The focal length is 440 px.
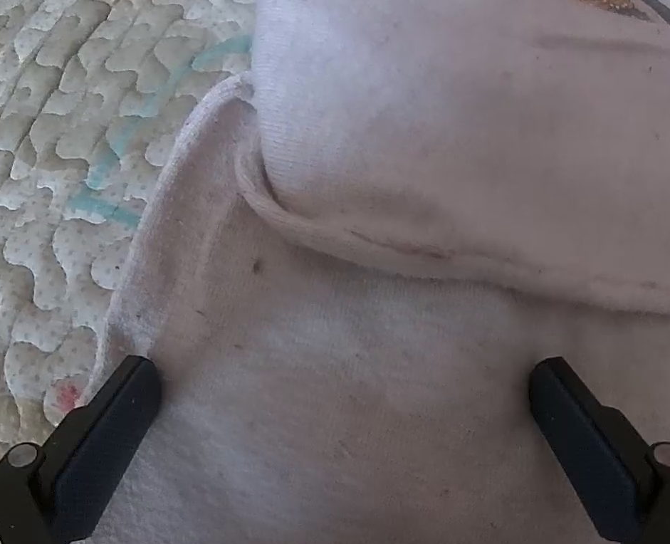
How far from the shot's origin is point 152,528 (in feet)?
0.312

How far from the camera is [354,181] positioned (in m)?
0.112

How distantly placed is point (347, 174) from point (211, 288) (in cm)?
4.9

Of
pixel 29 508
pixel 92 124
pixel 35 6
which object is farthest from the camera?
pixel 35 6

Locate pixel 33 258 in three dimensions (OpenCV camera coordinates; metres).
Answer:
(-0.105, -0.002, 0.127)

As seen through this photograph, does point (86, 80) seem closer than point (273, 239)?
No

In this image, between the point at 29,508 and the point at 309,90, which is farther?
the point at 309,90

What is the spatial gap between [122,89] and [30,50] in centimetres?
7.4

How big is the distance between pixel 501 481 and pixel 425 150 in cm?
9.0

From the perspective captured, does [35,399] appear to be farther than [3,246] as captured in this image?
No

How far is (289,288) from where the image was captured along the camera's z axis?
121 mm

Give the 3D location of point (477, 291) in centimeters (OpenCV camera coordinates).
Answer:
(3.9, 0.6, 11.7)

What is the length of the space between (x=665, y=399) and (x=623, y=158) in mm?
76

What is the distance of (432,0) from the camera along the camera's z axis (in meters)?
0.130

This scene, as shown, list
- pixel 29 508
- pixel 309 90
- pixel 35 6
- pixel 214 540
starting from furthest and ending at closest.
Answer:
pixel 35 6 > pixel 309 90 > pixel 214 540 > pixel 29 508

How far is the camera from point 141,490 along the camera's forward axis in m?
0.099

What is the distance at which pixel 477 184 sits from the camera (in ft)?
0.363

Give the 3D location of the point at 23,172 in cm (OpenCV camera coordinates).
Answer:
(-12.6, -3.7, 14.1)

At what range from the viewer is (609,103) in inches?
4.71

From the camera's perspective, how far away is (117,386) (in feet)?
0.300

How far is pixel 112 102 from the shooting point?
15.3cm

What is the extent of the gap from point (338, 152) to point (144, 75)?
0.104 metres

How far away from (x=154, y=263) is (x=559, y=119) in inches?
5.16
